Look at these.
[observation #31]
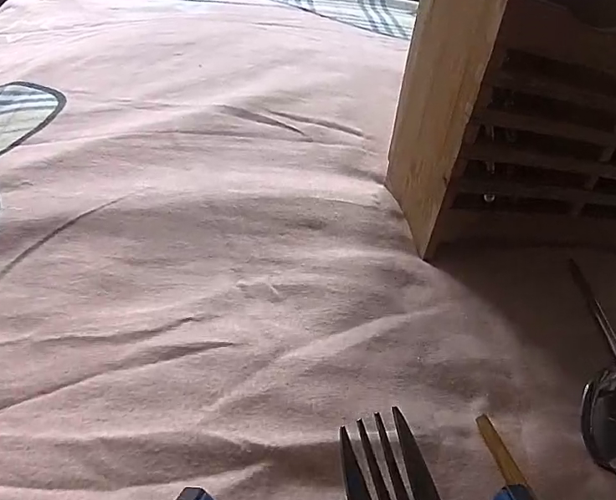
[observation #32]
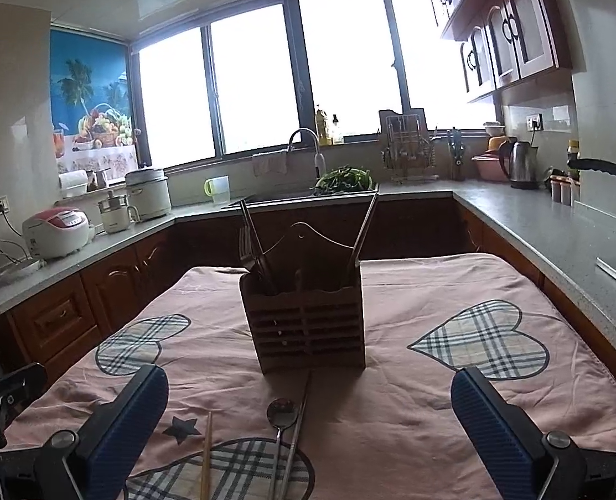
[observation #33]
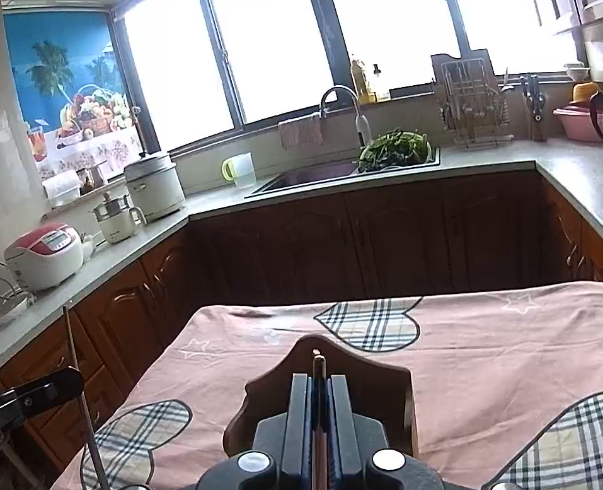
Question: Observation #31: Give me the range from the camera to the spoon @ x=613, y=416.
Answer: I'd say 5.8 inches.

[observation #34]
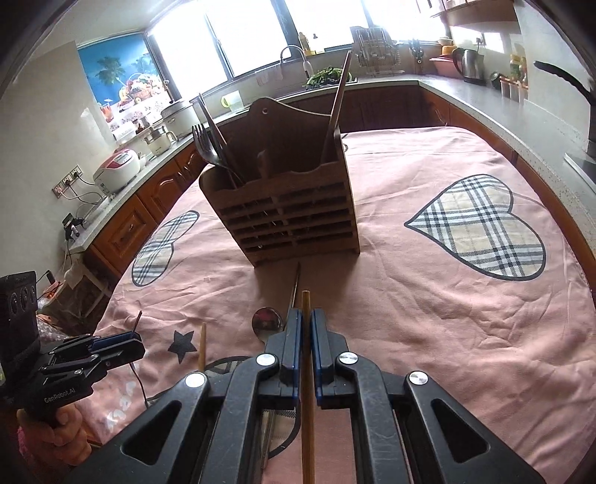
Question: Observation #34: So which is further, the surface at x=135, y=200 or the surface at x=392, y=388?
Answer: I think the surface at x=135, y=200.

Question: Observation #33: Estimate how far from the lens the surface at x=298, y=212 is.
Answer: I'd estimate 59.9 inches.

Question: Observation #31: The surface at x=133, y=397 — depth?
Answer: Close to 5.7 inches.

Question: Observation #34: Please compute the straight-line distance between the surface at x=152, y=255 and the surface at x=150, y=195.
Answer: About 34.2 inches, straight-line.

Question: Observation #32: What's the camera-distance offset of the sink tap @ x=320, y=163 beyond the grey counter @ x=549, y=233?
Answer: Roughly 49.9 inches.

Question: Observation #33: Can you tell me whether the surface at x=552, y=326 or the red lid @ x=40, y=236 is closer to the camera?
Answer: The closer one is the surface at x=552, y=326.

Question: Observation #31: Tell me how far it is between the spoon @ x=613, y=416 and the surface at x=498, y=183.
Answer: My estimate is 3.9 inches.

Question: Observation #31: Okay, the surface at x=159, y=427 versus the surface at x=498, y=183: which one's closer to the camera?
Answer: The surface at x=159, y=427 is in front.

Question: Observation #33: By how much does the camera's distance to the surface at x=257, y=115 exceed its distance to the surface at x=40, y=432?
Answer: Something like 53.2 inches.

